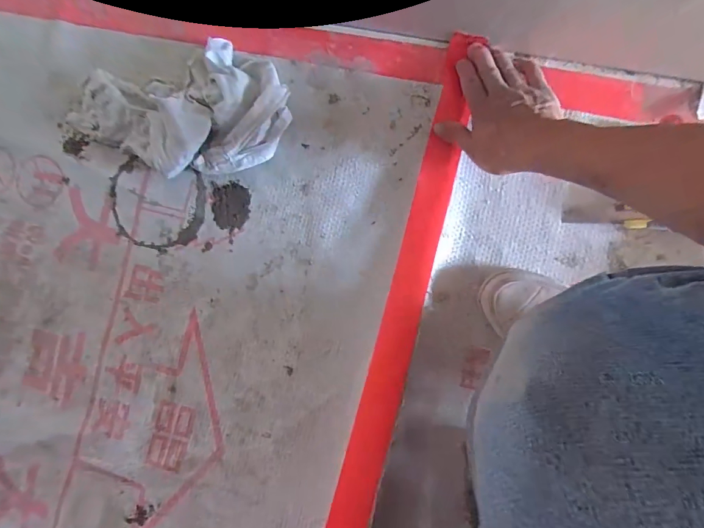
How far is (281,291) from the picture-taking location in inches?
18.66

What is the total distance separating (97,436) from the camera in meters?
0.499

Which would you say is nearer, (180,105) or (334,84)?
(180,105)

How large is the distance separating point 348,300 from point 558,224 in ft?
0.806

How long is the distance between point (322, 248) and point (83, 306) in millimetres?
313

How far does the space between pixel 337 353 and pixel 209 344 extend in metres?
0.158

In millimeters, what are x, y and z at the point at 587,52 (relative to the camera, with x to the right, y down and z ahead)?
(256, -231, 445)

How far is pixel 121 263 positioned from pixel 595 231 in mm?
560

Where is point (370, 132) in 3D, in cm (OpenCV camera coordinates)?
(2.0, -15.4, 46.7)

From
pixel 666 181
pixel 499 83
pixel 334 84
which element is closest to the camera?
pixel 666 181

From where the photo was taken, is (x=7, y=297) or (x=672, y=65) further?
(x=7, y=297)

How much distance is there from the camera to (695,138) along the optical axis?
0.908 feet

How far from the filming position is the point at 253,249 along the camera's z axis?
18.81 inches

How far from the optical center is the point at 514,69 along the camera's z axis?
43.2 cm

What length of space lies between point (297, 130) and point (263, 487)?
43.5cm

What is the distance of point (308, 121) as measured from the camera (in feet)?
1.567

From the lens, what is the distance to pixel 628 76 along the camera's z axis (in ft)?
1.453

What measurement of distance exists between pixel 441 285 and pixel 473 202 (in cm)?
10.0

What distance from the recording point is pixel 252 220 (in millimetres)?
481

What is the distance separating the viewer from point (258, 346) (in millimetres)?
474

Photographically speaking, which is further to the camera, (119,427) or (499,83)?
(119,427)

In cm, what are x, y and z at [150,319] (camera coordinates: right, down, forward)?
(-25.5, 7.0, 49.2)

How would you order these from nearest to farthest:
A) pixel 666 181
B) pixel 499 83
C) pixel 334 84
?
pixel 666 181, pixel 499 83, pixel 334 84
